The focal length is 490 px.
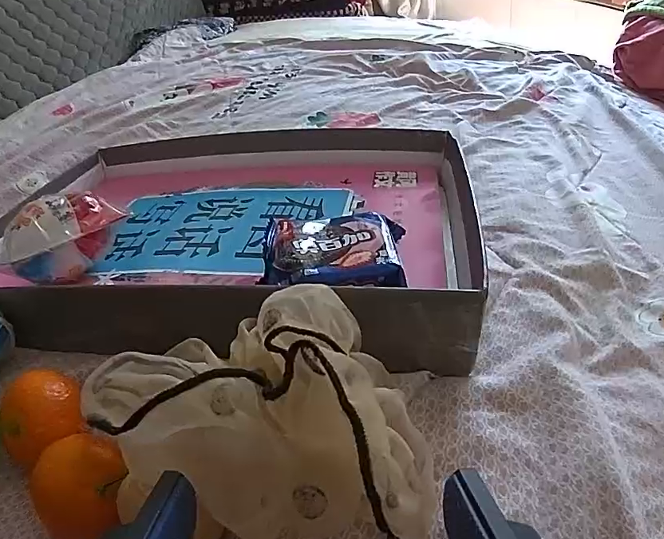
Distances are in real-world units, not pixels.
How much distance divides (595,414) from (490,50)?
2.720ft

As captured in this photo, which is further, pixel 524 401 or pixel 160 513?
pixel 524 401

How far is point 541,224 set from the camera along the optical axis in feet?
0.95

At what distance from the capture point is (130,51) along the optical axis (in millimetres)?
1266

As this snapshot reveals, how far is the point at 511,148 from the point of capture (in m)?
0.41

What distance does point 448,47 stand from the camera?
0.82m

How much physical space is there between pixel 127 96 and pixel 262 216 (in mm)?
488

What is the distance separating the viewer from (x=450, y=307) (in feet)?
0.55

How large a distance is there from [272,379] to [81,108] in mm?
685

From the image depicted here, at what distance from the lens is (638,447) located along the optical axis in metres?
0.15

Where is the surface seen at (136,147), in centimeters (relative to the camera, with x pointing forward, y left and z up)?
(39.7, 16.8, 11.2)

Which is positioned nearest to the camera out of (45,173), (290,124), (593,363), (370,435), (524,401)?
(370,435)

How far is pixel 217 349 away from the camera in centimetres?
19.2

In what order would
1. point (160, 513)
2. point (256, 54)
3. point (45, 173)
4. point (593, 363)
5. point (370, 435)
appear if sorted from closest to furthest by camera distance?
point (160, 513), point (370, 435), point (593, 363), point (45, 173), point (256, 54)

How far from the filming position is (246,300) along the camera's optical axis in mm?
178

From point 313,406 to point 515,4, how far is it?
2.97m

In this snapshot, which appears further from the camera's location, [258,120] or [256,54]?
[256,54]

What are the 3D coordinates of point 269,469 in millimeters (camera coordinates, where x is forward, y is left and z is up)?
(110, 15, -48)

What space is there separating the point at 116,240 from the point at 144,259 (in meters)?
0.05

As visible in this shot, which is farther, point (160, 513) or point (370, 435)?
point (370, 435)

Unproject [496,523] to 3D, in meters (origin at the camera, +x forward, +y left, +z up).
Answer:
(0.083, -0.033, -0.049)

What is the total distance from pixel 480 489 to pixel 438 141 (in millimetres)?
301

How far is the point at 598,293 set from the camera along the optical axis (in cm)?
23.0
